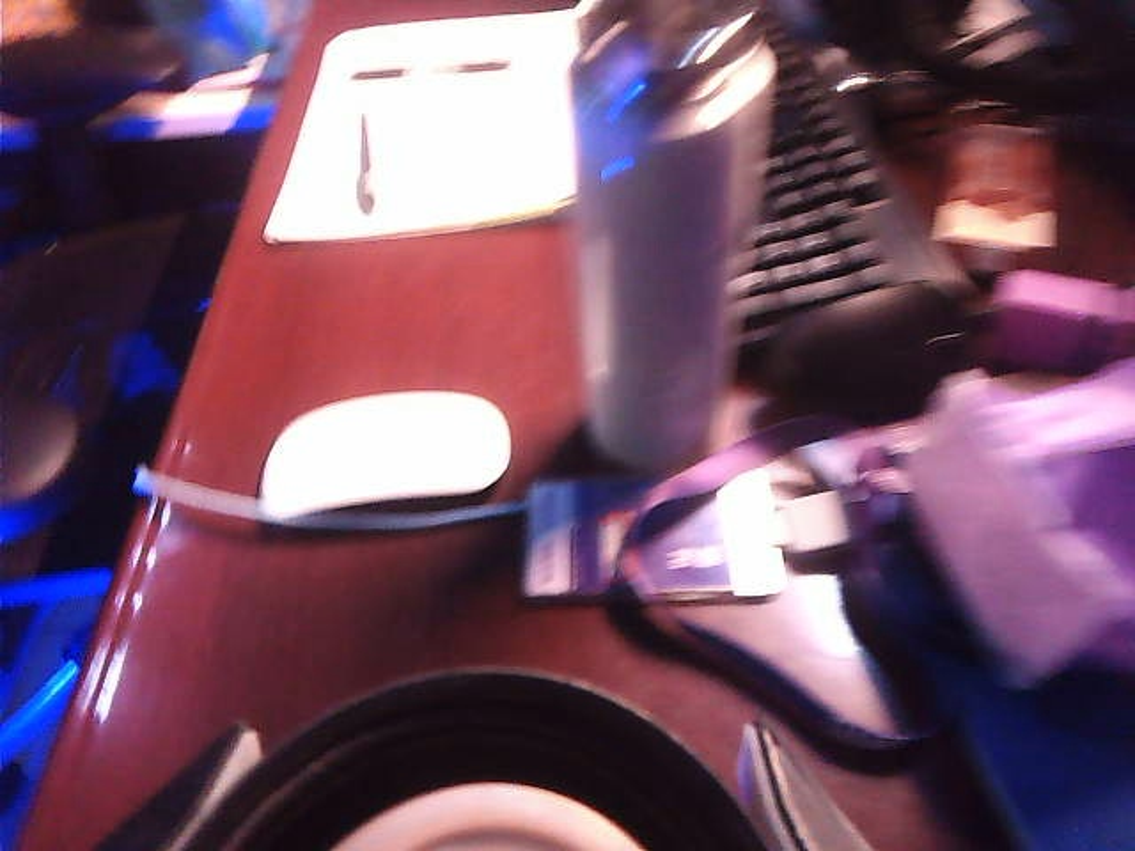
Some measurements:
At full length, the white mouse measures close to 11.5 centimetres.
The range from the camera to the keyboard is 43.1 centimetres.
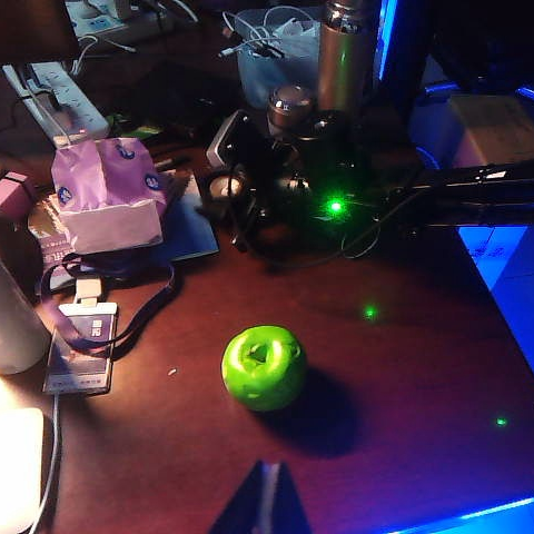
The range from the camera to the green apple is 46.4 centimetres.
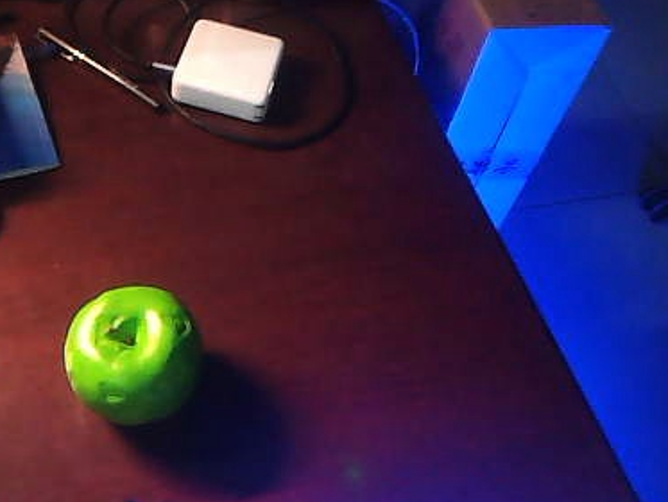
The range from the camera to the green apple is 46.3 centimetres.
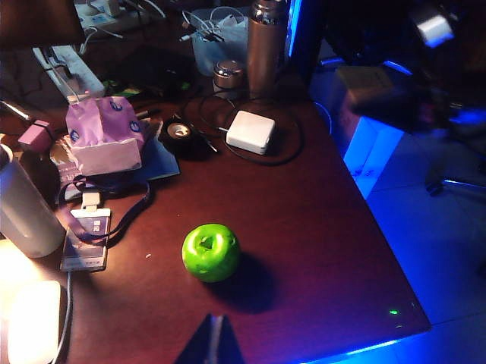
The range from the camera to the pink tissue pack is 55.3 centimetres.
